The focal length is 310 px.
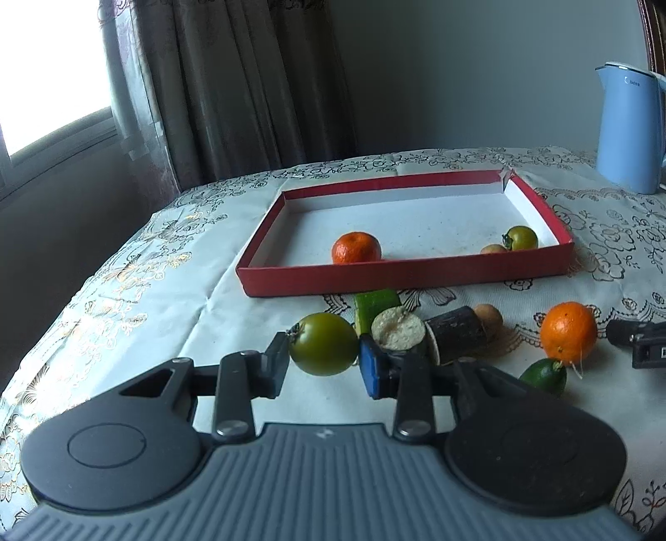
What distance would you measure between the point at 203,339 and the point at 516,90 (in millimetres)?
1216

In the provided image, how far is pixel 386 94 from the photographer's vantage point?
110.9 centimetres

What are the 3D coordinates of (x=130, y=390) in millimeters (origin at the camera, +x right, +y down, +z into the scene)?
(-58, 38, 74)

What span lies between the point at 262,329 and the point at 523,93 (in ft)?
3.874

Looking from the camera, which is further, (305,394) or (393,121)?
(393,121)

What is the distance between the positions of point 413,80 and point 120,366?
1.246 metres

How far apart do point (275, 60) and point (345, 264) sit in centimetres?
87.1

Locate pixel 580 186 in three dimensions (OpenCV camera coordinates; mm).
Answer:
(415, -126, 364)

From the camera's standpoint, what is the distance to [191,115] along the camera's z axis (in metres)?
0.670

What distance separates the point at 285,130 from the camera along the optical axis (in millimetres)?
931

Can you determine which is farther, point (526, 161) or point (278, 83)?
point (278, 83)

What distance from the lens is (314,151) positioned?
117.2 centimetres

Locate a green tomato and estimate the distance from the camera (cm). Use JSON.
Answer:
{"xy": [324, 350], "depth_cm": 13.5}

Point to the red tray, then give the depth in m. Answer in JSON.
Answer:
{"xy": [416, 278], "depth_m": 0.249}

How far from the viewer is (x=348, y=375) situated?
20.2 cm

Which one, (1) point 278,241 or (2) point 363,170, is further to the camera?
(2) point 363,170

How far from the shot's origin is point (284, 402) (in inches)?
7.53

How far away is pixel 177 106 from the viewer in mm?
624

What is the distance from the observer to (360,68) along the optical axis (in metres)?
1.092
